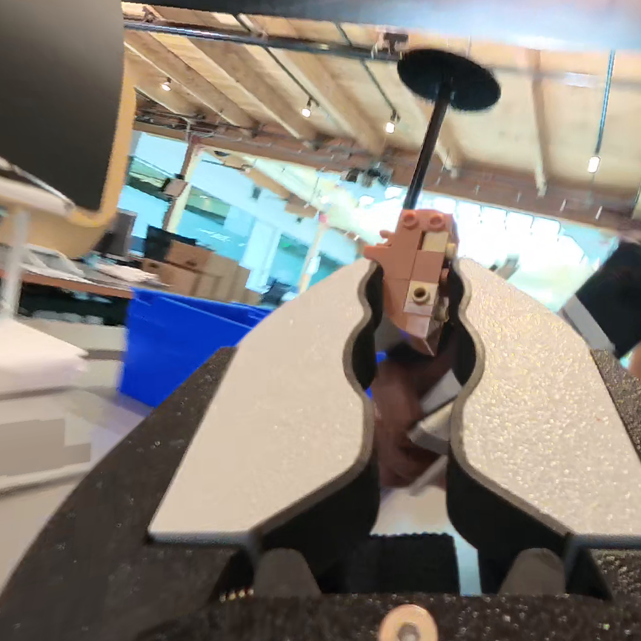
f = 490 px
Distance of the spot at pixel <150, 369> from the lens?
About 50.9cm.
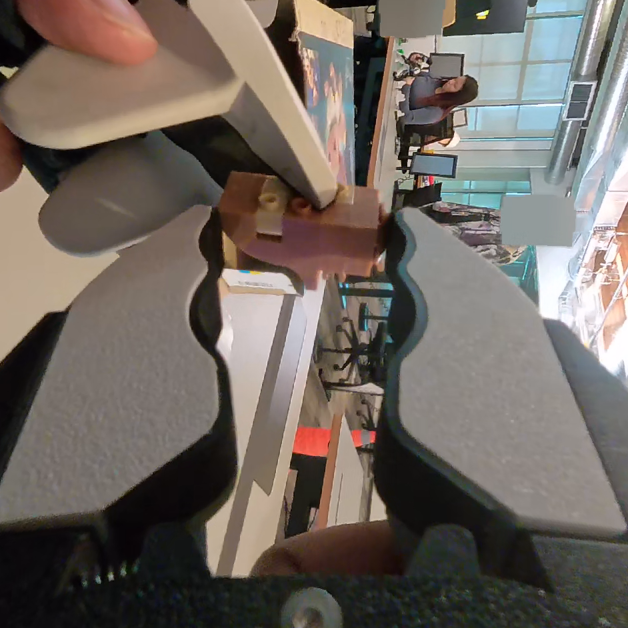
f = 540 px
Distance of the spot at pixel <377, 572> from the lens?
About 11.7cm.
